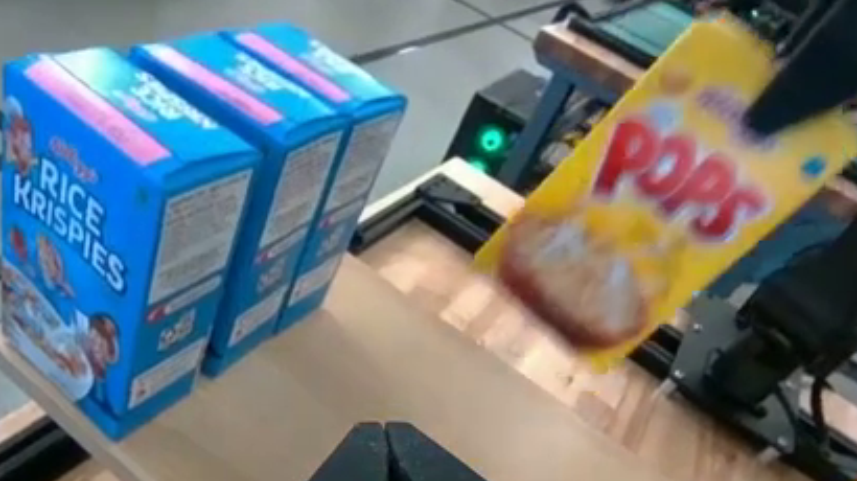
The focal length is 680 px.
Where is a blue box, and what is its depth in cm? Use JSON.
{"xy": [279, 42], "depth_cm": 27.8}
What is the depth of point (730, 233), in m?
0.249
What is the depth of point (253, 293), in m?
0.277
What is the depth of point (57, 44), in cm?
254.3
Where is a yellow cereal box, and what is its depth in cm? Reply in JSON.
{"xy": [674, 187], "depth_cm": 25.3}
